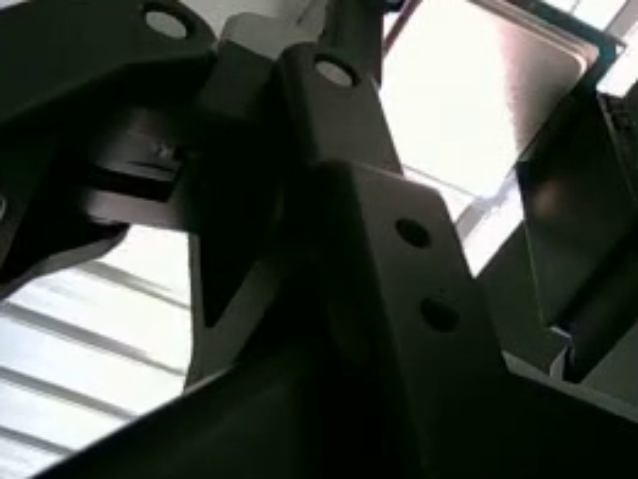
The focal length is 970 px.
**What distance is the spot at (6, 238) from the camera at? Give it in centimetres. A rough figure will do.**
It's 10 centimetres away.

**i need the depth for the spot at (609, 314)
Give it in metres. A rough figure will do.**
About 0.13 metres from the camera.

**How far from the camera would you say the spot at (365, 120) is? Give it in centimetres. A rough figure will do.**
About 11 centimetres from the camera.

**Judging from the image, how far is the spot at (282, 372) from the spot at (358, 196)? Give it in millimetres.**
Straight line: 19 millimetres.

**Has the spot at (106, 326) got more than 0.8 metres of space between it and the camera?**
nope

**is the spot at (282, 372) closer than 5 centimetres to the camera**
nope

